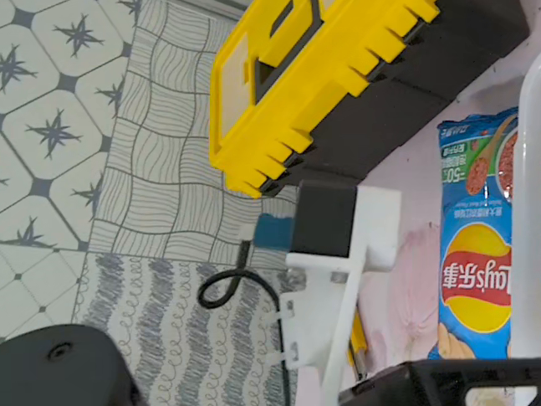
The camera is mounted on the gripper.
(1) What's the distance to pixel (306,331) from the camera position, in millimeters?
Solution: 247mm or so.
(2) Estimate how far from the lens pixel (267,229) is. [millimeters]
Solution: I'd estimate 258mm.
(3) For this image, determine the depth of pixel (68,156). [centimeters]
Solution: Estimated at 75.9cm.
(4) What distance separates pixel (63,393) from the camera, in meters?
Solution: The depth is 0.187m.
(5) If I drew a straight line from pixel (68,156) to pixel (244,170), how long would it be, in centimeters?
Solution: Roughly 23.0cm in a straight line.
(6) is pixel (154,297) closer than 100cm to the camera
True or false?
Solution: True
